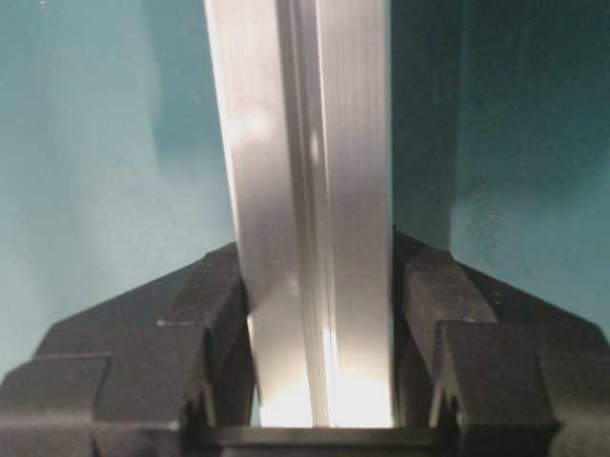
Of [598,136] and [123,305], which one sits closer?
[123,305]

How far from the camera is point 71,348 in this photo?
85 mm

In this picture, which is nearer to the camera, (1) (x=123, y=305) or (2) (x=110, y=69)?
(1) (x=123, y=305)

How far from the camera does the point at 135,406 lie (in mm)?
73

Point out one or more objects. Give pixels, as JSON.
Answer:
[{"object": "rail", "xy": [310, 125]}]

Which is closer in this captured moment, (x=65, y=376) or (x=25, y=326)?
(x=65, y=376)

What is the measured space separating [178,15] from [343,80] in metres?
0.05

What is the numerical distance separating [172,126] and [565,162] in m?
0.09

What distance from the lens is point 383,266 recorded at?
11.4 centimetres

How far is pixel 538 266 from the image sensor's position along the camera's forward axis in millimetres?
155

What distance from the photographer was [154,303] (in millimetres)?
100

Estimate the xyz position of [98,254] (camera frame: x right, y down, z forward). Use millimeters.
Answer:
(-55, 5, 167)

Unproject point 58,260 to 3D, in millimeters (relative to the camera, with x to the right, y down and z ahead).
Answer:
(-66, 6, 169)

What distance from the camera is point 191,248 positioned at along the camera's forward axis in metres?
0.17

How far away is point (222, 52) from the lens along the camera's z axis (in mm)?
101

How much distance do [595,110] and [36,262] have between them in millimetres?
146

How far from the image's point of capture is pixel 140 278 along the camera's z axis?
170 millimetres

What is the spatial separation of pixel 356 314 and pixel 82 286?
0.09 meters
